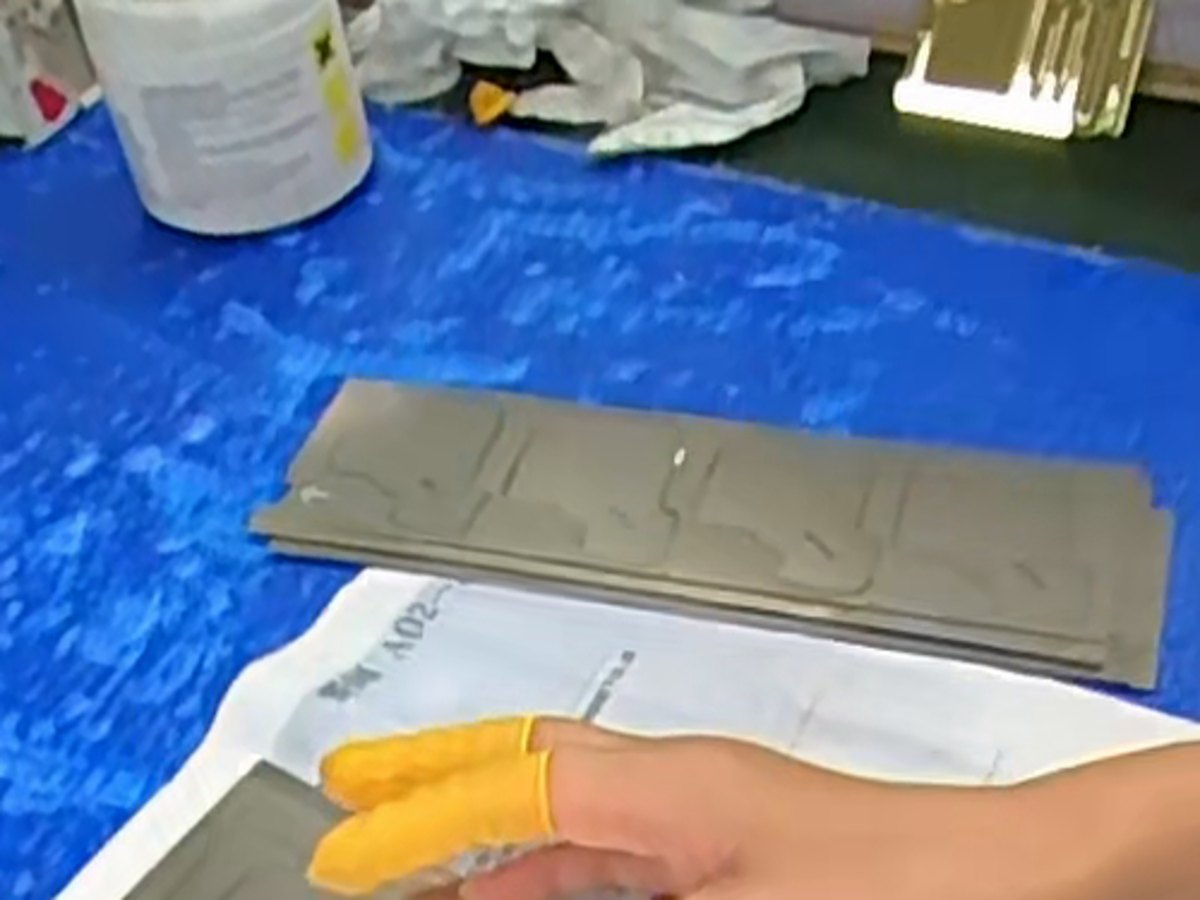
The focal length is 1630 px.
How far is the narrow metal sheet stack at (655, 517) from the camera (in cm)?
52.1
